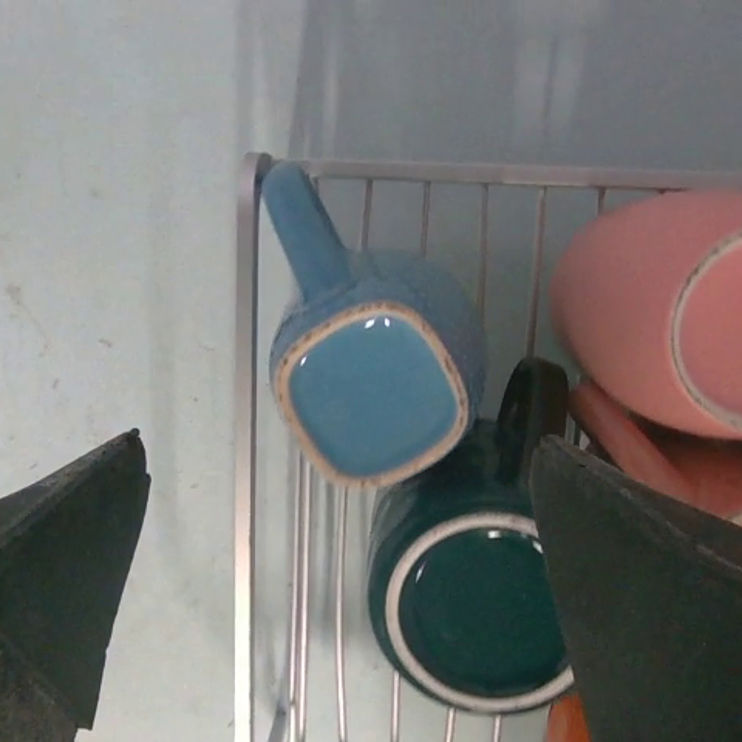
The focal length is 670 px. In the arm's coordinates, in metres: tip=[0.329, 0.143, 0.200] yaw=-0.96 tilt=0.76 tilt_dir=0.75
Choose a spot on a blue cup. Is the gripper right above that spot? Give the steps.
Blue cup: at (377, 351)
Where the gripper would land: (357, 411)
Offset right in the image ≈ 0.006 m
Offset up in the image ≈ 0.017 m
Image right, in the arm's axes = (cos(yaw), sin(yaw)) = (cos(-0.96), sin(-0.96)) = (0.574, -0.819)
Image up, in the arm's axes = (-sin(yaw), cos(yaw)) = (0.819, 0.574)
Move = offset right × image right + offset up × image up = 0.006 × (0.574, -0.819) + 0.017 × (0.819, 0.574) = (0.017, 0.005) m
Target = tip + move = (0.329, 0.143) + (0.017, 0.005) = (0.346, 0.148) m
Length of the move = √(0.017² + 0.005²) = 0.018 m
Lined up (within 0.02 m)? 0.018 < 0.02, so yes
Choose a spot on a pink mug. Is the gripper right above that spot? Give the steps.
Pink mug: at (722, 292)
Where the gripper would land: (357, 411)
Offset right in the image ≈ 0.096 m
Offset up in the image ≈ 0.033 m
Image right, in the arm's axes = (cos(yaw), sin(yaw)) = (cos(-0.96), sin(-0.96)) = (0.574, -0.819)
Image up, in the arm's axes = (-sin(yaw), cos(yaw)) = (0.819, 0.574)
Move = offset right × image right + offset up × image up = 0.096 × (0.574, -0.819) + 0.033 × (0.819, 0.574) = (0.082, -0.060) m
Target = tip + move = (0.329, 0.143) + (0.082, -0.060) = (0.411, 0.083) m
Length of the move = √(0.082² + (-0.060)²) = 0.102 m
Lined up (within 0.02 m)? 0.102 ≥ 0.02, so no
